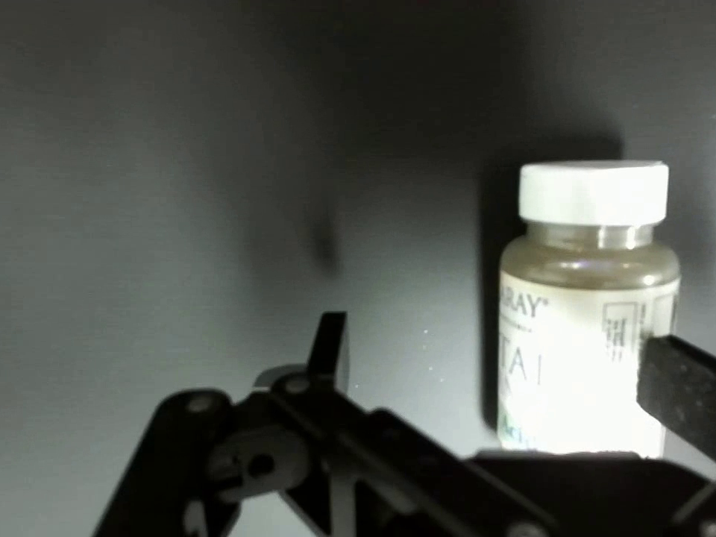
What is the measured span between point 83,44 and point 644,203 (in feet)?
0.589

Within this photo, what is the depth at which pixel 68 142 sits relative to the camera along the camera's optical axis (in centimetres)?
19.1

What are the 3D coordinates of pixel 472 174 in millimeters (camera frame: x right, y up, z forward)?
(39, 32, 183)

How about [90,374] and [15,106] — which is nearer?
[15,106]

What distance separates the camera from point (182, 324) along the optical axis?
0.204m

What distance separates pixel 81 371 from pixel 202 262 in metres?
0.065

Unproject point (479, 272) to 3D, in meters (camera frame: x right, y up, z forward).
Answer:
(0.043, -0.001, 0.191)

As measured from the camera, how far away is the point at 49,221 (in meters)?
0.199

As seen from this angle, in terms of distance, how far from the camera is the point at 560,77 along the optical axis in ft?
0.566

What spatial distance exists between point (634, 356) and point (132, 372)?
0.174 m

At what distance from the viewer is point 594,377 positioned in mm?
151

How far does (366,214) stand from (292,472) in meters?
0.097

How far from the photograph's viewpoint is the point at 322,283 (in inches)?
7.73

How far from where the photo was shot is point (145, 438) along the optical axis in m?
0.100

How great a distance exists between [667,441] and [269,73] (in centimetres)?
19.6

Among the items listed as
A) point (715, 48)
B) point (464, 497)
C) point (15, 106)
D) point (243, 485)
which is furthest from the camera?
point (15, 106)

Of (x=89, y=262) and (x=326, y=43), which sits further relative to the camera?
(x=89, y=262)

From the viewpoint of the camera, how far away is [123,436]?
0.218 m

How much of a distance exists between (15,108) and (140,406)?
113 millimetres

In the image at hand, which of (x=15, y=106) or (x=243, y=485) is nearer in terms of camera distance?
(x=243, y=485)

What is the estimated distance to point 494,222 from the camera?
0.610ft

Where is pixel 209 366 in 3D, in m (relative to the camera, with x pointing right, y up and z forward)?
(-0.055, -0.037, 0.208)

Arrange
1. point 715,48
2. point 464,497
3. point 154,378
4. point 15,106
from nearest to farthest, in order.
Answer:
point 464,497 → point 715,48 → point 15,106 → point 154,378
